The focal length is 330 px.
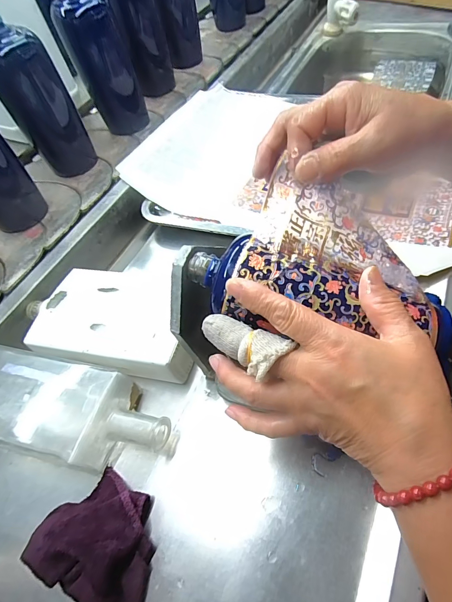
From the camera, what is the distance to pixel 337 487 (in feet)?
0.83

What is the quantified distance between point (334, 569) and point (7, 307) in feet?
1.41

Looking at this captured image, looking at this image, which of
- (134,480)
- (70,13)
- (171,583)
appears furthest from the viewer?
(70,13)

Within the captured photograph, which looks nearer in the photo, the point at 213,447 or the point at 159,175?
the point at 213,447

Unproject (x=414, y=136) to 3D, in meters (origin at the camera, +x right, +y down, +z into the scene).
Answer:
(0.129, -0.108, 0.217)

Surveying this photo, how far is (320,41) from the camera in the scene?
81.2 centimetres

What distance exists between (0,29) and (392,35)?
779mm

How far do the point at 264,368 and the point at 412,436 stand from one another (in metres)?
0.09

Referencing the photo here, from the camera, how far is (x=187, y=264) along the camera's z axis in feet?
0.90

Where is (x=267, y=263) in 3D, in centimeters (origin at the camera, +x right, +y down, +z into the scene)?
(3.2, -2.3, 23.1)

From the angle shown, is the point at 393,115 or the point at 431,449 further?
the point at 393,115

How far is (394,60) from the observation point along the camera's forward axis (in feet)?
2.53

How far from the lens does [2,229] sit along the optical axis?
0.53 metres

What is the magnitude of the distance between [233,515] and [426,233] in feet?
1.23

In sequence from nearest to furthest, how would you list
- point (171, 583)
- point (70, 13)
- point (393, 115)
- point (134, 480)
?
point (393, 115) → point (171, 583) → point (134, 480) → point (70, 13)

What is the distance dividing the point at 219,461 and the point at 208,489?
0.02 meters

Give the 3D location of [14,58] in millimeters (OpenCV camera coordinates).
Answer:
(-252, -293, 489)

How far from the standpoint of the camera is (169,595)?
0.24m

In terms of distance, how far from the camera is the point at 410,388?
164 millimetres

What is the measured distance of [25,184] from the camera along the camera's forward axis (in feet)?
1.73

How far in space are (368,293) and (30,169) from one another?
61.2cm

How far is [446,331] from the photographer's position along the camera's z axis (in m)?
0.28

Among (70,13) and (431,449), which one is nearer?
(431,449)
